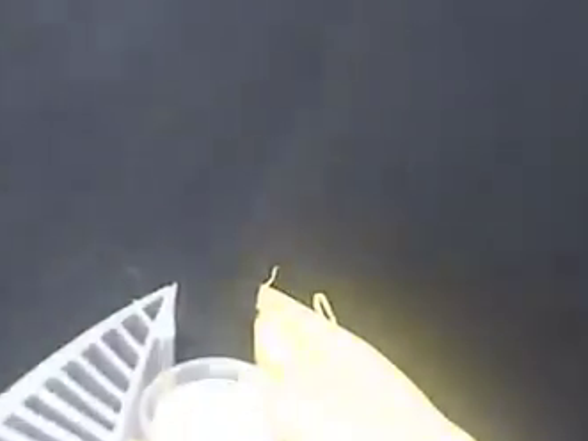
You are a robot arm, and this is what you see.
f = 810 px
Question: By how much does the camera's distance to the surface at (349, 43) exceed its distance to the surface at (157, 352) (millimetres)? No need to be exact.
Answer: 100

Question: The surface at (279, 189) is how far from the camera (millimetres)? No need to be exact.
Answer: 211

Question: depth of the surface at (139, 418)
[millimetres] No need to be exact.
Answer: 101

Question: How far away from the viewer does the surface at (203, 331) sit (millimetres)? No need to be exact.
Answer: 206

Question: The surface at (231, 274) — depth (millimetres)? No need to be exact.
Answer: 208

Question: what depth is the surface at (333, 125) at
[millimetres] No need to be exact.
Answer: 213

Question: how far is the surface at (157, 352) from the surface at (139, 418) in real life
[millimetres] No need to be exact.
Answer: 15

